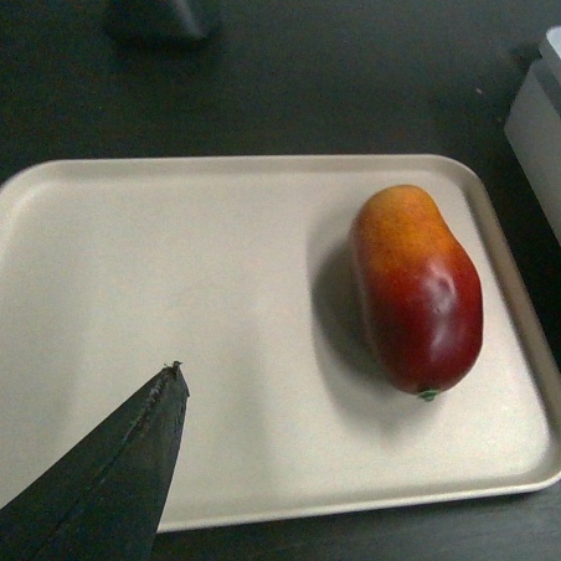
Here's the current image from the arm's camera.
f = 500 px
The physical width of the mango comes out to 5.7 cm.
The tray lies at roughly 27.8 cm from the camera.
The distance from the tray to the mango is 16.6 cm.
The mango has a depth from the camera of 22.1 cm.
